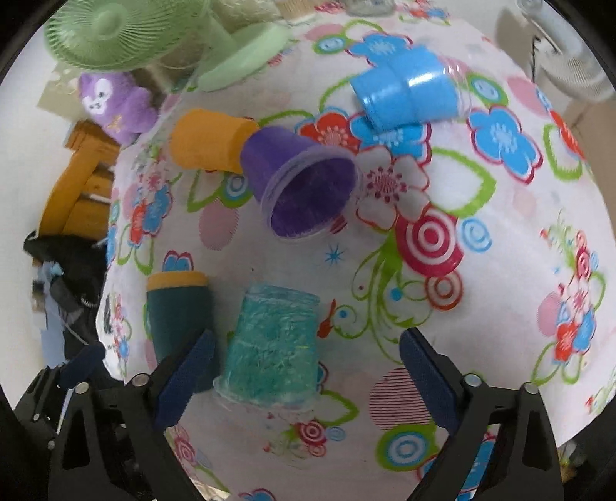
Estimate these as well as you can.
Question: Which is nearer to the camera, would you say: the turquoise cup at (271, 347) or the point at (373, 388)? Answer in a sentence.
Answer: Comparing the turquoise cup at (271, 347) with the point at (373, 388), the nearer to the camera is the turquoise cup at (271, 347).

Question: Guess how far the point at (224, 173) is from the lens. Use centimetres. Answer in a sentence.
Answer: The point at (224, 173) is at a depth of 23.2 centimetres.

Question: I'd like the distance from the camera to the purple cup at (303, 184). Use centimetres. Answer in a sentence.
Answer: The purple cup at (303, 184) is at a depth of 17.2 centimetres.

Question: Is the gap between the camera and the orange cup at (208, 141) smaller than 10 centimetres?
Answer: no

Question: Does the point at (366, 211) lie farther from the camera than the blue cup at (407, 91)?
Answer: yes

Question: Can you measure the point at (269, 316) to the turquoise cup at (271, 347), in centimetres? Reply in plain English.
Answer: Straight-line distance, the point at (269, 316) to the turquoise cup at (271, 347): 1.8 centimetres.

